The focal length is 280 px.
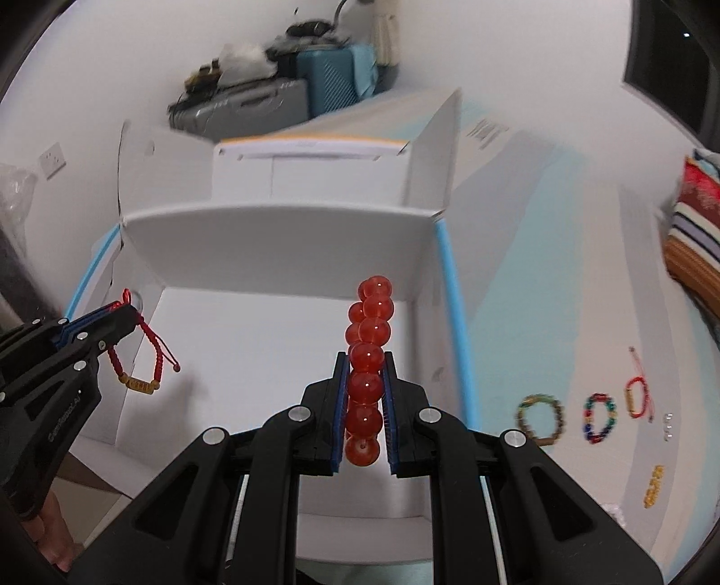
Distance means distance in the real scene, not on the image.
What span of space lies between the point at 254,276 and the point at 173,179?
0.676ft

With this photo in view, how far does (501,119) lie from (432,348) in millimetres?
1077

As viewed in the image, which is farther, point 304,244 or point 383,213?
point 304,244

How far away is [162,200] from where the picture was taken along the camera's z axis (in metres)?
0.275

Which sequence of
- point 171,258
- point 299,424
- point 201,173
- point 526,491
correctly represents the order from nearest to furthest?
point 526,491 < point 299,424 < point 171,258 < point 201,173

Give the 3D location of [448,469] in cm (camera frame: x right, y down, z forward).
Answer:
(1.9, 4.0, 5.3)

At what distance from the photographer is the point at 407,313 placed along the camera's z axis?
29.3cm

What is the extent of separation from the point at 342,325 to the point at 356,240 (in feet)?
0.304

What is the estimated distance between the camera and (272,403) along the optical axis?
0.229m

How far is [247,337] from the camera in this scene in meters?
0.269

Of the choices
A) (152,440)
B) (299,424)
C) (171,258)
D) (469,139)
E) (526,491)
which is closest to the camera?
(526,491)

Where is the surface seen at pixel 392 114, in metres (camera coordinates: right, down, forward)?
(0.081, -0.599, 0.782)

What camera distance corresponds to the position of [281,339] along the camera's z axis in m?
0.270

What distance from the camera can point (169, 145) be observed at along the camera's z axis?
26.6 centimetres

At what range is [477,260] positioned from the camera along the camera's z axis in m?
0.365

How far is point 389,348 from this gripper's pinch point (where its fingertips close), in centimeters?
14.2

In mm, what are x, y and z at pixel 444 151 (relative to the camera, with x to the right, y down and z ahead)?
(68, -125, 215)

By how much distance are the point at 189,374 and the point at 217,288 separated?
10.8 centimetres

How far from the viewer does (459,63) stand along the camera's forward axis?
2.646 ft

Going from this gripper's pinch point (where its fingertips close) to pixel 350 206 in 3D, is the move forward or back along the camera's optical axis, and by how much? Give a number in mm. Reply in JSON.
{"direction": "forward", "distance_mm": 83}

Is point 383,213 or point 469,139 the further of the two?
point 469,139

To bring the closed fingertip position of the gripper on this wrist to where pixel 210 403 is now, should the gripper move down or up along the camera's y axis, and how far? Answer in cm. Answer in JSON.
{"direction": "down", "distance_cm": 6.9}

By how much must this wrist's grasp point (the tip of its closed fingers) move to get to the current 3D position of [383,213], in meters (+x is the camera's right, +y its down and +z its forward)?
(0.011, -0.100, 0.084)

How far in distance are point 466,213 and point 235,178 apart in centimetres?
40.3

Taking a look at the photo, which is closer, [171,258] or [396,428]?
[396,428]

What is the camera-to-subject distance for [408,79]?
983 mm

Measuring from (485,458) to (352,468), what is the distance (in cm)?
17.5
